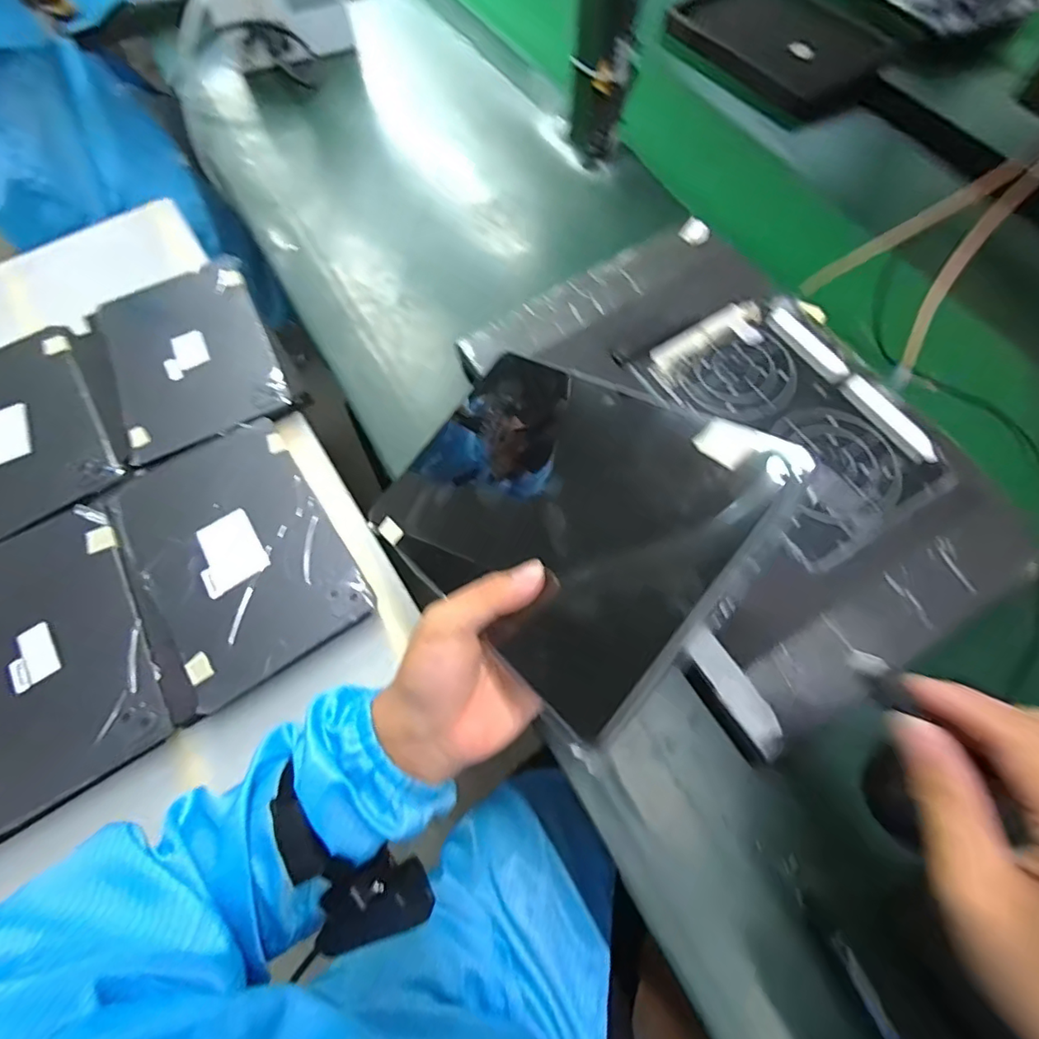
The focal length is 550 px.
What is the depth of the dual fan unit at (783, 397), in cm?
42.3
